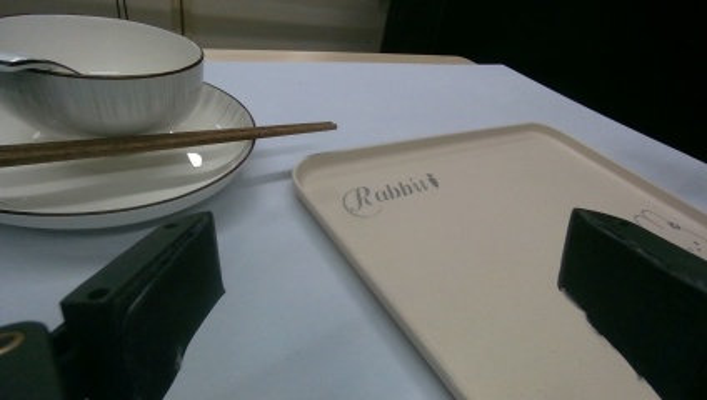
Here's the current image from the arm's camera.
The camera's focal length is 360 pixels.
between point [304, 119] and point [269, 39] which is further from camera point [269, 39]
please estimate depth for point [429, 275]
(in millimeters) 224 millimetres
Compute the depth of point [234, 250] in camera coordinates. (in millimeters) 206 millimetres
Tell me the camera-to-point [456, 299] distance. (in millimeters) 215 millimetres
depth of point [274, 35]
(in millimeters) 1540 millimetres
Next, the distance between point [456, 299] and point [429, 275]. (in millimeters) 21 millimetres
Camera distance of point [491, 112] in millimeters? 494 millimetres
